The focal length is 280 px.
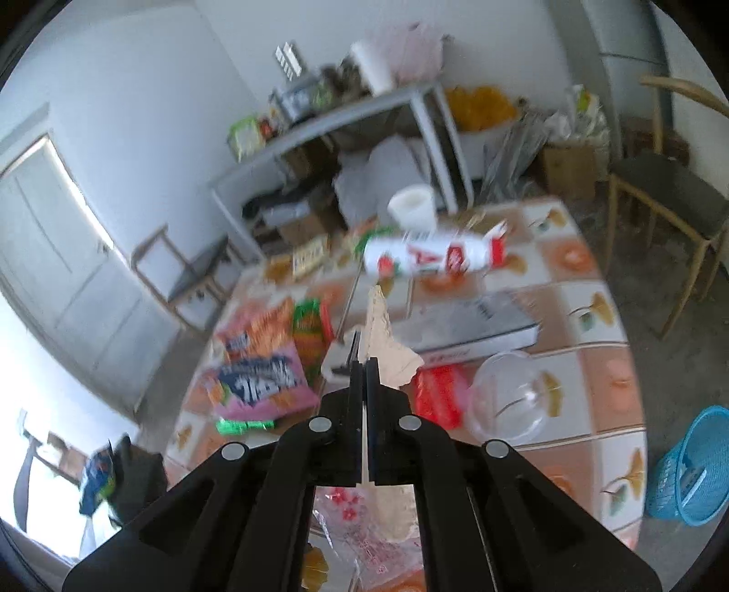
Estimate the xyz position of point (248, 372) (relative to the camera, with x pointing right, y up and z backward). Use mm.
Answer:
(-126, -80, -292)

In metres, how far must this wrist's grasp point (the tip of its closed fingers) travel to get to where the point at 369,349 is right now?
0.015

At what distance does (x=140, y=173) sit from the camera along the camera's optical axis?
50.45 inches

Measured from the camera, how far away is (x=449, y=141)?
1250 mm

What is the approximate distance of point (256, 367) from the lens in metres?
0.305

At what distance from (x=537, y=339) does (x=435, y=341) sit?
0.398 ft

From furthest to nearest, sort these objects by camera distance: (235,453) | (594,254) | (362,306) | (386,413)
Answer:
(594,254), (362,306), (386,413), (235,453)

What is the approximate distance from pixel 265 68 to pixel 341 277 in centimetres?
245.0

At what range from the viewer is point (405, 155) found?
130.9cm

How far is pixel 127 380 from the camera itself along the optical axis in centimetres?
144.1

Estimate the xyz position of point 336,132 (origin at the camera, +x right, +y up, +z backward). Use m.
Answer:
(-0.185, 1.294, -1.868)

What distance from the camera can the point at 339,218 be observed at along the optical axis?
1450 millimetres

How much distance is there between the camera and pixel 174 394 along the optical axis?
137.8 cm

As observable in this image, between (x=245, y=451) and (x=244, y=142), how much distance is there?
4.603 feet

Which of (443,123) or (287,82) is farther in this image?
(443,123)

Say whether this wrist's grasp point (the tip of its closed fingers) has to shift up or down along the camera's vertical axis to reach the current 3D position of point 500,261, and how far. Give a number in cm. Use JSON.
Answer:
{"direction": "up", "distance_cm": 8.9}

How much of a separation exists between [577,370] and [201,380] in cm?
57.7

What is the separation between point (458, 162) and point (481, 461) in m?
1.525

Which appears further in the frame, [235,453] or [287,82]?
[287,82]

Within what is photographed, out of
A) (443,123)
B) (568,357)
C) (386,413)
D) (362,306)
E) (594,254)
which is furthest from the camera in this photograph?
(443,123)

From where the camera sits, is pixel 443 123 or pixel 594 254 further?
pixel 443 123

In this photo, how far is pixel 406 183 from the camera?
136.0 cm

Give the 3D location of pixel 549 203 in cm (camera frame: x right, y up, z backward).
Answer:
(33.5, 17.5, -39.3)

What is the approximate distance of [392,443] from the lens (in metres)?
0.074

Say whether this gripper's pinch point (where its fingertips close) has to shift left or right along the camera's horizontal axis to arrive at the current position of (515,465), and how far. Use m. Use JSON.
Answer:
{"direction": "right", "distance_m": 0.039}

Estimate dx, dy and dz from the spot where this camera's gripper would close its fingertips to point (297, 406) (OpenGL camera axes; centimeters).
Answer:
(-6.4, -6.8, -13.3)

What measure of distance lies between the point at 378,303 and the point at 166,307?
4.749 ft
